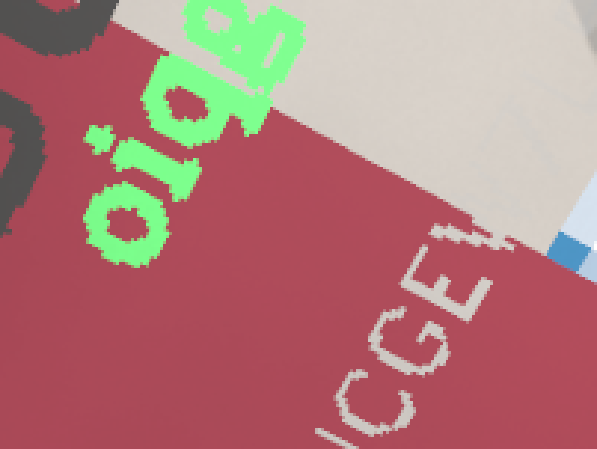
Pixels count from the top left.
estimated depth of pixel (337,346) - 146 millimetres.
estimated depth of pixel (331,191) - 141 millimetres.
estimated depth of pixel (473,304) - 142 millimetres.
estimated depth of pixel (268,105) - 139 millimetres.
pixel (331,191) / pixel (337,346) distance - 20 millimetres.
